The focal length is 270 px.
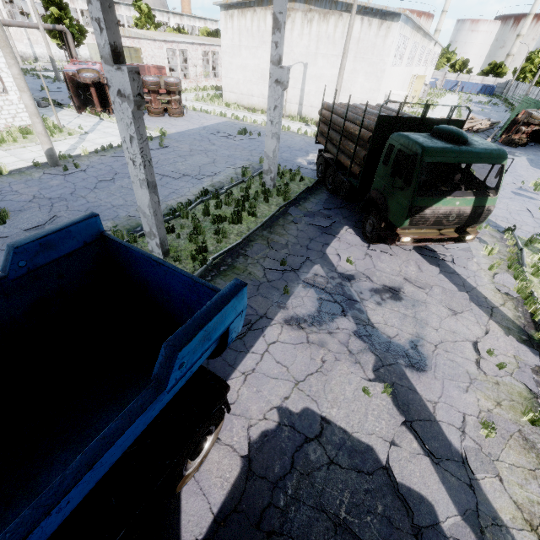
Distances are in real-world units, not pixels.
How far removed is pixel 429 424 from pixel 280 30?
12.7m

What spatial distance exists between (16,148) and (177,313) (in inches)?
705

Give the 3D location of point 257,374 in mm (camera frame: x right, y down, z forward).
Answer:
(-262, 2231, 5781)

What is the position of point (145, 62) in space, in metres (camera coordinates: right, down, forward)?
(-15.53, -25.95, 33.69)

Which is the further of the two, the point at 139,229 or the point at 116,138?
the point at 116,138

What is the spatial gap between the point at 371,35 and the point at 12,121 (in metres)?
26.5

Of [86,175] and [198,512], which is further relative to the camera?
[86,175]

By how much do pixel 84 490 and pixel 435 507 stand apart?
4.99 meters

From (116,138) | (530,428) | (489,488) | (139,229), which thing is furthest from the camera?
(116,138)

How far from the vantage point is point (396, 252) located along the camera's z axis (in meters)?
9.76

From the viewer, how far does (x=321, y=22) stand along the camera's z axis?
22.1m

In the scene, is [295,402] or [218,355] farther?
[295,402]

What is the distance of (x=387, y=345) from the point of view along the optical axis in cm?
662

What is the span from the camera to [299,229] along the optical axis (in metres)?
10.5

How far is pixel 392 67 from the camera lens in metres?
23.4

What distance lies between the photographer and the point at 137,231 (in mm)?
9570

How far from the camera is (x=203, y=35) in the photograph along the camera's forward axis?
2179 inches

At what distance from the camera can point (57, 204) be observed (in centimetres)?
1058

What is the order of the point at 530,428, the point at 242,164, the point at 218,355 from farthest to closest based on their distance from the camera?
1. the point at 242,164
2. the point at 530,428
3. the point at 218,355

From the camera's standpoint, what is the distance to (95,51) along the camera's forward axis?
34375 millimetres

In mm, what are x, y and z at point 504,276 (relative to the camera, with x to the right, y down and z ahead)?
(7887, 212, 9062)

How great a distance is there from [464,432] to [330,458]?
2.74m

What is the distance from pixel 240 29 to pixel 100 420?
108ft
